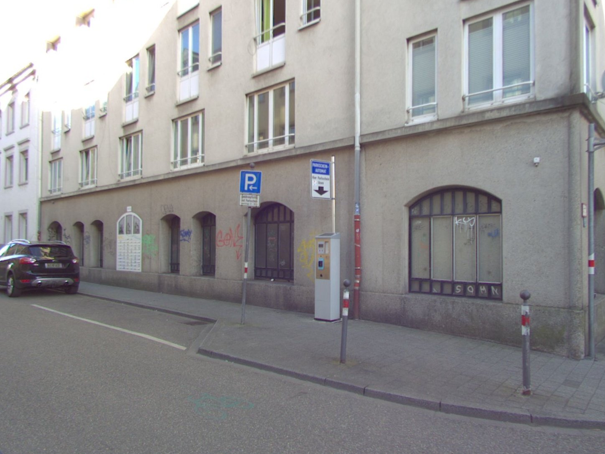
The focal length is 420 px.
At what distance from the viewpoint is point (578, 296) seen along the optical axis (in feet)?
19.1

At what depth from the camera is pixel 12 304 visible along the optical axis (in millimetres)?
11025

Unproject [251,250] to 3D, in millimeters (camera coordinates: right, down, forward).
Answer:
(-1298, 582, 10657)

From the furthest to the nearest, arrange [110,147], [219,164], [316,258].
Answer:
[110,147] > [219,164] > [316,258]

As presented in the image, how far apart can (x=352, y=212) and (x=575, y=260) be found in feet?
12.7

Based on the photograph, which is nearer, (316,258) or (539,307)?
(539,307)

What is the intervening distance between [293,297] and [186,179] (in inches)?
204

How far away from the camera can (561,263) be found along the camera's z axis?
235 inches

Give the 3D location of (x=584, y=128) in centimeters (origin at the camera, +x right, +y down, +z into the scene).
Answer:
(411, -139, 603)

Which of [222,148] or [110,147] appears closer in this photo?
[222,148]

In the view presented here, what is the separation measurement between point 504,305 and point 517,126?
8.85ft

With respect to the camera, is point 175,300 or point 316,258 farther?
point 175,300

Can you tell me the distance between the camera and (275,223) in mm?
10423

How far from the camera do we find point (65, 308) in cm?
1048

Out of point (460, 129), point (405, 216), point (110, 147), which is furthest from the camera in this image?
point (110, 147)

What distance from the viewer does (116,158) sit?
15.1m

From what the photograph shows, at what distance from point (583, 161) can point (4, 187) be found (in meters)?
26.7

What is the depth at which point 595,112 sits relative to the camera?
6304mm

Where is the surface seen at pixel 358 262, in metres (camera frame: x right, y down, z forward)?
(1.10, 0.67, 8.13)

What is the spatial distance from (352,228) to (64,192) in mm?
14981

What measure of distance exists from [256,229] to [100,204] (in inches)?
325

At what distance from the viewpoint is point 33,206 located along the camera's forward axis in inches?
805

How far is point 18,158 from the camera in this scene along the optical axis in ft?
72.2
